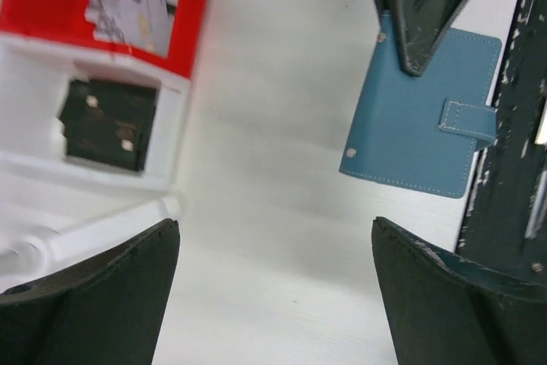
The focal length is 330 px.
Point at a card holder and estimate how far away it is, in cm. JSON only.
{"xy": [424, 122], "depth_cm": 21.3}
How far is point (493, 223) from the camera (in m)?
0.341
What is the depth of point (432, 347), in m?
0.090
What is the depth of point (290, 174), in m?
0.363
